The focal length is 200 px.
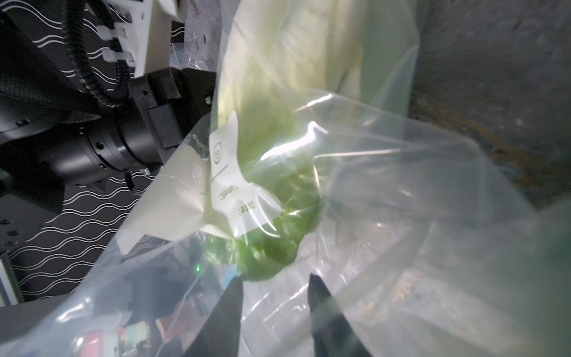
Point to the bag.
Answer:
(370, 191)

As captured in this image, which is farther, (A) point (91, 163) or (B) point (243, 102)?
(A) point (91, 163)

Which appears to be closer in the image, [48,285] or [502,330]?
[502,330]

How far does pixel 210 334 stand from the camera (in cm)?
6.3

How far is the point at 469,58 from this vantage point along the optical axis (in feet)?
0.32

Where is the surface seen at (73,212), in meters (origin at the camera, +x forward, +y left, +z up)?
(0.523, 0.536, -0.092)

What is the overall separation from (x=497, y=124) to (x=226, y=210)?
132 millimetres

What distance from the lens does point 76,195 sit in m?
0.51

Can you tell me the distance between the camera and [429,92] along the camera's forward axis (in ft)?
0.36

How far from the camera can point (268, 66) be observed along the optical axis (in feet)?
0.28

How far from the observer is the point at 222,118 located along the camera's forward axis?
0.324 feet

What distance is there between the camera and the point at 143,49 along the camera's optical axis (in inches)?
5.63

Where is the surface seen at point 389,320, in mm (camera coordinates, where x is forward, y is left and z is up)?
(138, -77, -94)

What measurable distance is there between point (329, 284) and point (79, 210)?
2.216ft

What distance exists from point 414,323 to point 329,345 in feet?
0.34

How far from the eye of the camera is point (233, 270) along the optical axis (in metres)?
0.10

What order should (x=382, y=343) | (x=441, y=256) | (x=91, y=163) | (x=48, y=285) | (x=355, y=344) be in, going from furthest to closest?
(x=48, y=285), (x=91, y=163), (x=382, y=343), (x=441, y=256), (x=355, y=344)

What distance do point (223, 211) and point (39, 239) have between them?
2.348ft
